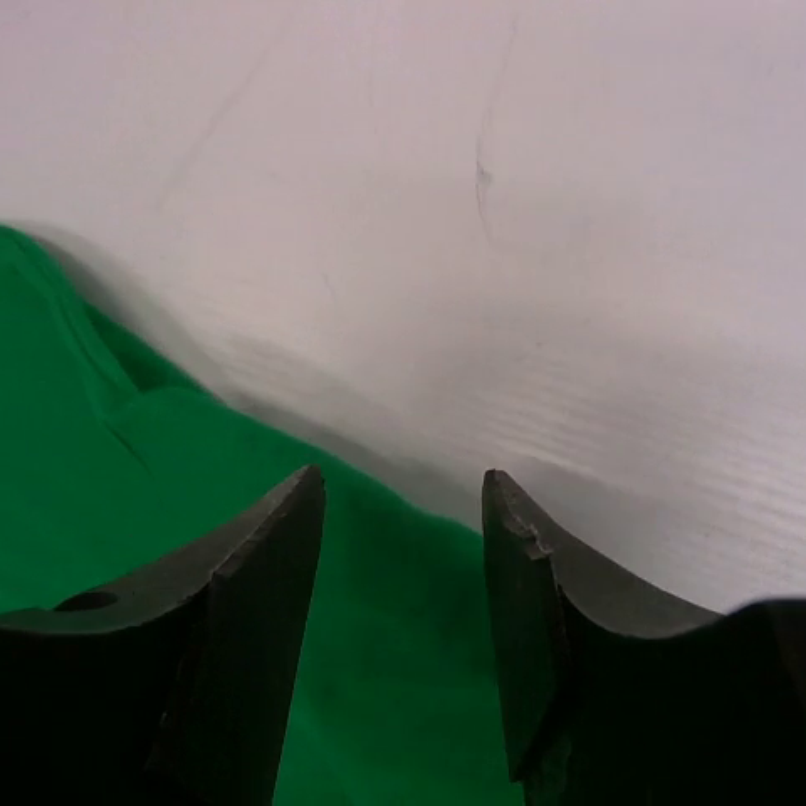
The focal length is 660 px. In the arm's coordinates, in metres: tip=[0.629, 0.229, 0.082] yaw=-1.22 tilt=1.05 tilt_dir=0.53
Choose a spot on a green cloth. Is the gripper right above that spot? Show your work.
Green cloth: at (61, 457)
Going straight down, the gripper lands at: (461, 490)
Error right in the picture ≈ -0.149 m
Error up in the picture ≈ 0.011 m
Picture right, in the arm's axes = (cos(yaw), sin(yaw)) = (cos(-1.22), sin(-1.22)) = (0.344, -0.939)
Picture up, in the arm's axes = (-sin(yaw), cos(yaw)) = (0.939, 0.344)
Move = error right × picture right + error up × picture up = -0.149 × (0.344, -0.939) + 0.011 × (0.939, 0.344) = (-0.041, 0.144) m
Target = tip + move = (0.629, 0.229) + (-0.041, 0.144) = (0.588, 0.373) m
Length of the move = √((-0.041)² + 0.144²) = 0.150 m
Lined up (within 0.02 m)? 0.150 ≥ 0.02, so no
